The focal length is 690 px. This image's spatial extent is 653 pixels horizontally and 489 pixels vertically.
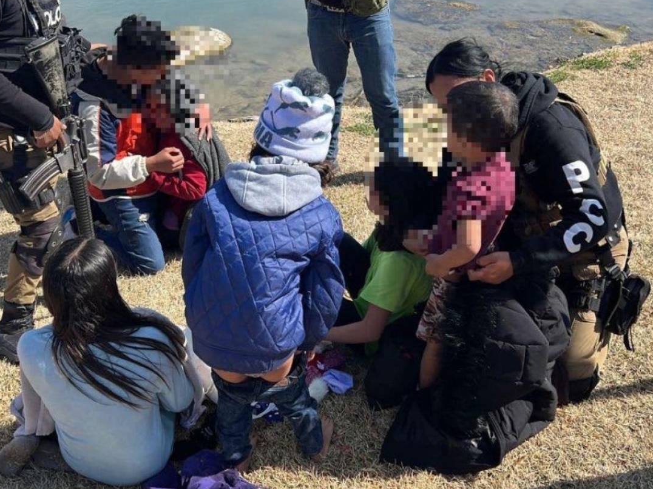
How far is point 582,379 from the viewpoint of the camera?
2.78 m

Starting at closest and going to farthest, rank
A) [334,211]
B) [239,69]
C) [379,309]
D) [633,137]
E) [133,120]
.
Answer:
1. [334,211]
2. [379,309]
3. [133,120]
4. [633,137]
5. [239,69]

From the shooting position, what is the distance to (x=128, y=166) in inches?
144

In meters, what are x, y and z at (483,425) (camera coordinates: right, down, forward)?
(0.58, 0.67, 2.52)

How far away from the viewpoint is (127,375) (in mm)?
2304

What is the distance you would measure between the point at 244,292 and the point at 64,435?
93 centimetres

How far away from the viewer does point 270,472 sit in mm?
2578

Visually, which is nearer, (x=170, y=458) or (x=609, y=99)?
(x=170, y=458)

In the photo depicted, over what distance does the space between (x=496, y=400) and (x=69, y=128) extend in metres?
2.09

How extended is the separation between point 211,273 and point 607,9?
574 inches

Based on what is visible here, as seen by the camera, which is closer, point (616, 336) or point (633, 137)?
point (616, 336)

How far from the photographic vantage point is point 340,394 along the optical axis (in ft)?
9.63

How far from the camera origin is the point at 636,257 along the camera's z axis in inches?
150

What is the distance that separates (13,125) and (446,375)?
2094 millimetres

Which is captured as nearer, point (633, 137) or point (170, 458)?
point (170, 458)

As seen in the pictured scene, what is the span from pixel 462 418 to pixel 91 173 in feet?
7.71

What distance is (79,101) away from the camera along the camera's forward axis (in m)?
3.65

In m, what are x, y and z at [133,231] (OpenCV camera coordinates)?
(-1.07, -0.07, 3.84)

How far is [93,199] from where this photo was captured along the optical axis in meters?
3.93

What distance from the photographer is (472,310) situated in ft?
7.84

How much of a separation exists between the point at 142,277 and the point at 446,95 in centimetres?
221

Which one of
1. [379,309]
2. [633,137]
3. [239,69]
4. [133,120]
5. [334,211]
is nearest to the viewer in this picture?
[334,211]

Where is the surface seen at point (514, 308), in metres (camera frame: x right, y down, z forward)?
(0.64, 0.22, 2.35)
